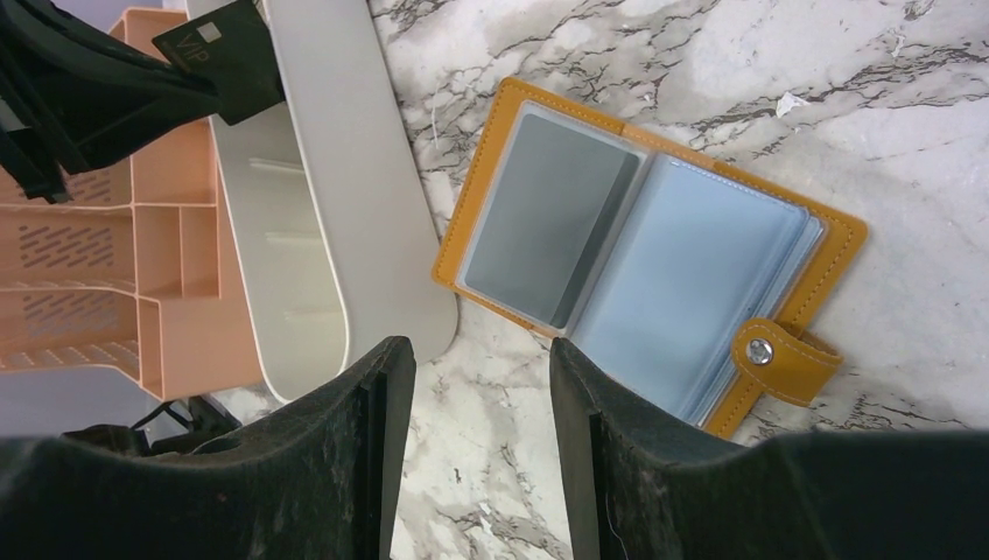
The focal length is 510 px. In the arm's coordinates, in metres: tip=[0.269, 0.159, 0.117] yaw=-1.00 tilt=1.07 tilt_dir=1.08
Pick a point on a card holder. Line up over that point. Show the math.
Card holder: pixel (637, 250)
Going straight down, the gripper lands at: (633, 325)
Offset right in the picture ≈ 0.003 m
Offset up in the picture ≈ 0.033 m
Picture right, in the arm's axes = (cos(yaw), sin(yaw)) = (cos(-1.00), sin(-1.00)) = (0.540, -0.841)
Picture up, in the arm's axes = (-sin(yaw), cos(yaw)) = (0.841, 0.540)
Move = offset right × picture right + offset up × picture up = 0.003 × (0.540, -0.841) + 0.033 × (0.841, 0.540) = (0.029, 0.015) m
Target = tip + move = (0.269, 0.159) + (0.029, 0.015) = (0.298, 0.174) m
Distance to move = √(0.029² + 0.015²) = 0.033 m
Lined up before the move (within 0.02 m)? 0.033 ≥ 0.02, so no
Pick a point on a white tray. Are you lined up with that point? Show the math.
White tray: pixel (338, 244)
Going straight down, the gripper lands at: (633, 325)
Offset right in the picture ≈ -0.122 m
Offset up in the picture ≈ 0.038 m
Picture right, in the arm's axes = (cos(yaw), sin(yaw)) = (cos(-1.00), sin(-1.00)) = (0.540, -0.841)
Picture up, in the arm's axes = (-sin(yaw), cos(yaw)) = (0.841, 0.540)
Move = offset right × picture right + offset up × picture up = -0.122 × (0.540, -0.841) + 0.038 × (0.841, 0.540) = (-0.034, 0.123) m
Target = tip + move = (0.269, 0.159) + (-0.034, 0.123) = (0.235, 0.282) m
Distance to move = √((-0.034)² + 0.123²) = 0.128 m
Lined up (within 0.02 m)? 0.128 ≥ 0.02, so no
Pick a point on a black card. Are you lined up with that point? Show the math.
Black card: pixel (217, 47)
Going straight down, the gripper lands at: (633, 325)
Offset right in the picture ≈ -0.197 m
Offset up in the picture ≈ 0.150 m
Picture right, in the arm's axes = (cos(yaw), sin(yaw)) = (cos(-1.00), sin(-1.00)) = (0.540, -0.841)
Picture up, in the arm's axes = (-sin(yaw), cos(yaw)) = (0.841, 0.540)
Move = offset right × picture right + offset up × picture up = -0.197 × (0.540, -0.841) + 0.150 × (0.841, 0.540) = (0.020, 0.247) m
Target = tip + move = (0.269, 0.159) + (0.020, 0.247) = (0.289, 0.406) m
Distance to move = √(0.020² + 0.247²) = 0.248 m
Lined up (within 0.02 m)? 0.248 ≥ 0.02, so no
